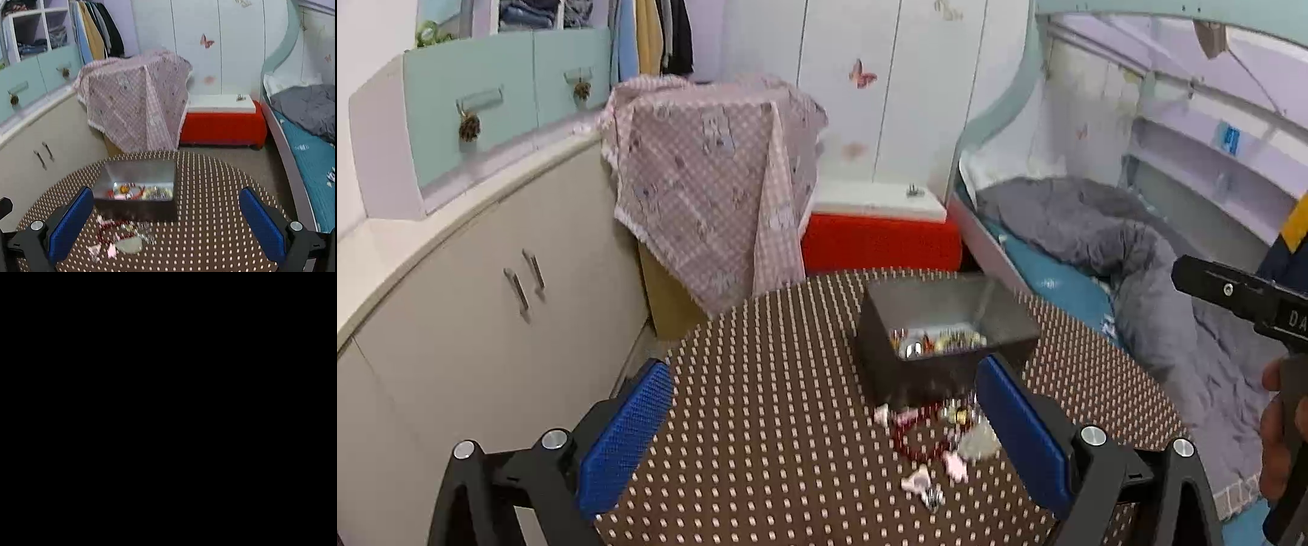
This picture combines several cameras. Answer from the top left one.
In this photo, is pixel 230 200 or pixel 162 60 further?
pixel 162 60

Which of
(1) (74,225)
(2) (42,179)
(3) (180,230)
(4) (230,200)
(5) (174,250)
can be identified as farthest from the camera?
(2) (42,179)

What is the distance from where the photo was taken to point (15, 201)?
569 mm

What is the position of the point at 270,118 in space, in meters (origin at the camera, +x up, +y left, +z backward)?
(0.133, -0.791, -1.233)

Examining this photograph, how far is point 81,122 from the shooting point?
41.30 inches

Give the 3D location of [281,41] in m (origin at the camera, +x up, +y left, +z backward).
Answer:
(0.817, -0.991, -1.183)

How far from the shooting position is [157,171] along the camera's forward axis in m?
0.34

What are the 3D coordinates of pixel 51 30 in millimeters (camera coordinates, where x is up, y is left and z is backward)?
(690, 756, -849)

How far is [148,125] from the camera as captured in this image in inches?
38.78

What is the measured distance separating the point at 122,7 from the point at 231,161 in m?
1.62

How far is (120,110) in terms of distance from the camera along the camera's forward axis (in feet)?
3.48

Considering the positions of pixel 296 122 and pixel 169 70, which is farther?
pixel 169 70

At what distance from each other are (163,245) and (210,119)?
122.5cm

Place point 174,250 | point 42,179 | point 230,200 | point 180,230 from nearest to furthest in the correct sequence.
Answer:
point 174,250
point 180,230
point 230,200
point 42,179

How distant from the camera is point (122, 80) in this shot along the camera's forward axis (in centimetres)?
96.4

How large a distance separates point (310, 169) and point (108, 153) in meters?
1.32

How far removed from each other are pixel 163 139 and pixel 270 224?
3.119 ft

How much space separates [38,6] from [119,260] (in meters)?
1.28

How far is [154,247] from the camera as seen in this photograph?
25.0 centimetres

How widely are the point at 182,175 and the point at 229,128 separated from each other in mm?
1116

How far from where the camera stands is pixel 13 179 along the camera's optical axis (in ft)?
1.89

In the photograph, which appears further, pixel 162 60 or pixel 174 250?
pixel 162 60

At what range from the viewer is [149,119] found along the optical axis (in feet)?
3.20
